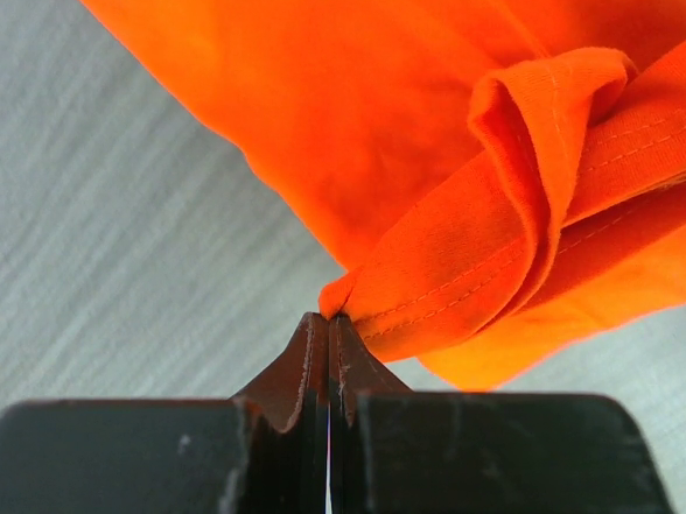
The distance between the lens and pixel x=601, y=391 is 224 millimetres.
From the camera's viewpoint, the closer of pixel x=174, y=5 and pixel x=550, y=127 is pixel x=550, y=127.
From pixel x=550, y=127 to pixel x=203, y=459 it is 102 millimetres.
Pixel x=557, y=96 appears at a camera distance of 105 millimetres.
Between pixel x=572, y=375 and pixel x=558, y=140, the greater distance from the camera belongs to pixel x=572, y=375.
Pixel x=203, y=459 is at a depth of 31 millimetres.
